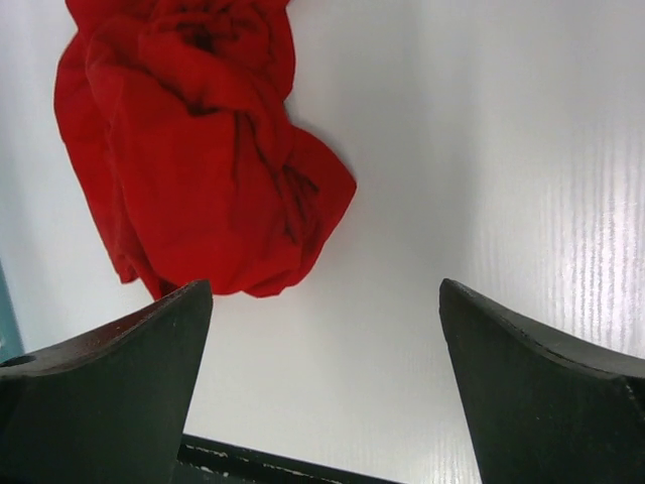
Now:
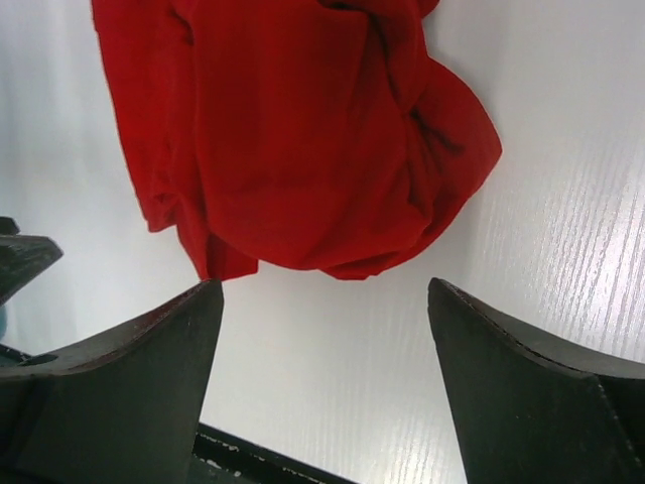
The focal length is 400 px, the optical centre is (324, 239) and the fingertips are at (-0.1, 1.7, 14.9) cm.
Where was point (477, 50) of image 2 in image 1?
[326, 116]
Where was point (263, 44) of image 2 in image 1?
[159, 147]
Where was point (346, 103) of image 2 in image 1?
[225, 174]
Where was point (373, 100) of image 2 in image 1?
[247, 167]
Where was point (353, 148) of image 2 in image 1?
[237, 204]
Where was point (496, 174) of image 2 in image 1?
[356, 204]
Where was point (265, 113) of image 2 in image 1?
[169, 191]
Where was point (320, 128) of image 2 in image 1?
[210, 195]
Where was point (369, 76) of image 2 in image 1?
[241, 152]
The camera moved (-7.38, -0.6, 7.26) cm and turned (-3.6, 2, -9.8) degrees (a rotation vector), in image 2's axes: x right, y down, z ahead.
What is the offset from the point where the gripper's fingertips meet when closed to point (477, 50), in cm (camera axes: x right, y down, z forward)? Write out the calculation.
Same point in image 1: (326, 116)
Lens distortion: small
With the camera's turn undone = (326, 116) rotated by (3.6, -2, 9.8) degrees = (336, 89)
Shift in x = 336 - 477 = -141 px
Pixels from centre = 336 - 324 = 12 px
Depth = (focal length * move right - pixels from centre * move ahead) / shift = (400 * (-7.38) - 12 * 7.26) / (-141) = (-2952 - 87.12) / (-141) = -3039.12 / (-141) = 21.6 cm
Right of the camera ~ 8.4 cm
Down from the camera ~ -10.3 cm
Offset = (right, down, depth) - fingertips = (8.4, -10.3, 21.6) - (-0.1, 1.7, 14.9) = (8.5, -12.0, 6.7) cm
Between the fingers? no
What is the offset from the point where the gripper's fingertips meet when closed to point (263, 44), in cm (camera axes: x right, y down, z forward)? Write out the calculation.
Same point in image 1: (159, 147)
Lens distortion: small
With the camera's turn undone = (159, 147) rotated by (3.6, -2, 9.8) degrees = (160, 90)
Shift in x = 160 - 263 = -103 px
Pixels from centre = 160 - 324 = -164 px
Depth = (focal length * move right - pixels from centre * move ahead) / shift = (400 * (-7.38) - (-164) * 7.26) / (-103) = (-2952 - (-1190.64)) / (-103) = -1761.36 / (-103) = 17.1 cm
Right of the camera = (x - centre x) * depth / focal length = (263 - 324) * 17.1 / 400 = -2.6 cm
Down from the camera = (y - centre y) * depth / focal length = (44 - 239) * 17.1 / 400 = -8.3 cm
Offset = (right, down, depth) - fingertips = (-2.6, -8.3, 17.1) - (-0.1, 1.7, 14.9) = (-2.5, -10.0, 2.2) cm
Between the fingers? no
